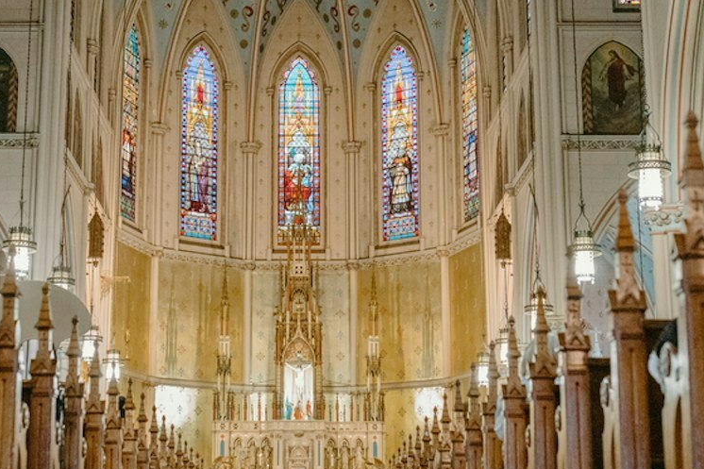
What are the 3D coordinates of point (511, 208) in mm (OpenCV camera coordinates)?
(3114, -524, 27225)

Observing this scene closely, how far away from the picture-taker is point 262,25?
34304mm

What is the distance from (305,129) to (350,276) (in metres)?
3.93

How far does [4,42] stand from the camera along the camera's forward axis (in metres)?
23.7

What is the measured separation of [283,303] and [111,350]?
18.4 feet

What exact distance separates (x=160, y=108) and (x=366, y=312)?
22.9 feet

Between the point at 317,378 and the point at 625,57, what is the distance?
11.2 metres

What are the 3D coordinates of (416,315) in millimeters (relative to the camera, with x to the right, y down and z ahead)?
(1525, 1919, 32897)

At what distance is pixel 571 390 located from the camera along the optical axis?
28.6 feet

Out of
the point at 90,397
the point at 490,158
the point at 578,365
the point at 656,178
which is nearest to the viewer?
the point at 578,365

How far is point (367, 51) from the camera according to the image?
113 ft

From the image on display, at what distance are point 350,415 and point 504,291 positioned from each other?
6.32 m

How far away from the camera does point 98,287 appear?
2751 cm

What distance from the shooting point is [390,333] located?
109ft

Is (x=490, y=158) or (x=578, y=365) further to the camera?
(x=490, y=158)

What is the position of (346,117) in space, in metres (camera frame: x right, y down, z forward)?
(-0.13, -2.92, 34.38)

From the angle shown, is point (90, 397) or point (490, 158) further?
point (490, 158)

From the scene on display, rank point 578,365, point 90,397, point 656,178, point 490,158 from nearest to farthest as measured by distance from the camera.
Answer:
point 578,365, point 90,397, point 656,178, point 490,158

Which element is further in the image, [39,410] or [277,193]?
[277,193]

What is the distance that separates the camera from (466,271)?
31571 mm

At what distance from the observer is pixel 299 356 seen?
31706mm

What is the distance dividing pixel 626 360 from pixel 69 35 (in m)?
18.1

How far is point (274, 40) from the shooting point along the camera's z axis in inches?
1363
